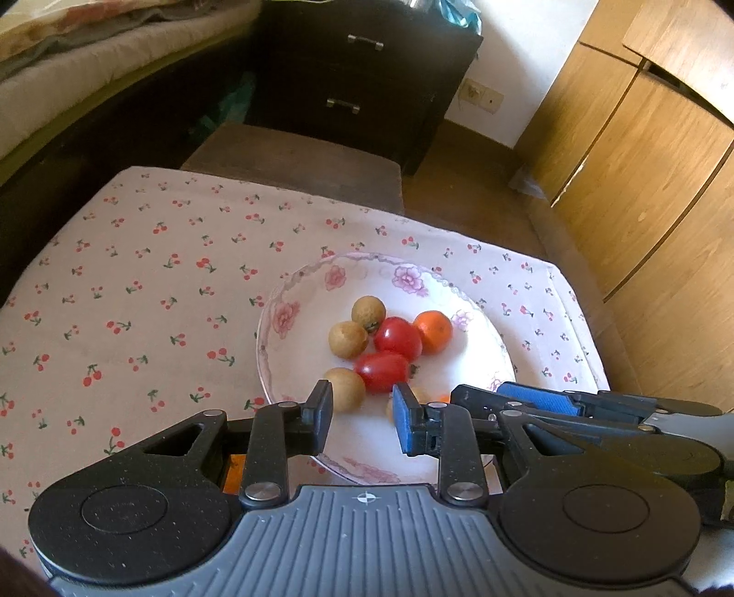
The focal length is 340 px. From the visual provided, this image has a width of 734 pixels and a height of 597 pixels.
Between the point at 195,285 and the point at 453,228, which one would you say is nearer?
the point at 195,285

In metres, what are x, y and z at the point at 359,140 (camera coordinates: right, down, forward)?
(-0.020, -0.489, 0.903)

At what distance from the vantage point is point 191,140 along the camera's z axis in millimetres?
553

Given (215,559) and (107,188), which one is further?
(107,188)

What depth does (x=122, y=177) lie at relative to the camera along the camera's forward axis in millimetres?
289

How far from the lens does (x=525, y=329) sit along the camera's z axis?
32.8 centimetres

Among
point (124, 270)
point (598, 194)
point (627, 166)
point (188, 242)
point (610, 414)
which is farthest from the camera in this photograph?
point (598, 194)

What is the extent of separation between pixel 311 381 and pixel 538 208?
44.73 inches

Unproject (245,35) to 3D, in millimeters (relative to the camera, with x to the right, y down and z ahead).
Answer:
(-290, -658, 583)

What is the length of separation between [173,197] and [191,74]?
0.349 metres

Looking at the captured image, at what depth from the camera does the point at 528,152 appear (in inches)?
45.18

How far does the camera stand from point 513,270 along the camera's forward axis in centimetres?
38.4

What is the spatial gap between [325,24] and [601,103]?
0.851m

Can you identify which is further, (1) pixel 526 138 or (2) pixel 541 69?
(1) pixel 526 138

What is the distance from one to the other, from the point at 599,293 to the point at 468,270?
0.641 metres

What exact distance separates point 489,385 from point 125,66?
0.510 meters

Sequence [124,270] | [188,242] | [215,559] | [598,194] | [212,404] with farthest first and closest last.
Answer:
[598,194]
[188,242]
[124,270]
[212,404]
[215,559]

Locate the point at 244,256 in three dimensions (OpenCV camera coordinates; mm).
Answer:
(-105, -47, 278)

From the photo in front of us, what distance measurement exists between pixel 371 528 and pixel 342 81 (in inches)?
37.86

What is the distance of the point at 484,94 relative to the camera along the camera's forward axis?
1.096 meters

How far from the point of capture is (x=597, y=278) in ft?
2.527

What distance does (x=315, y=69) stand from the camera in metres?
0.730

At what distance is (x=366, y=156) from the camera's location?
1.526ft
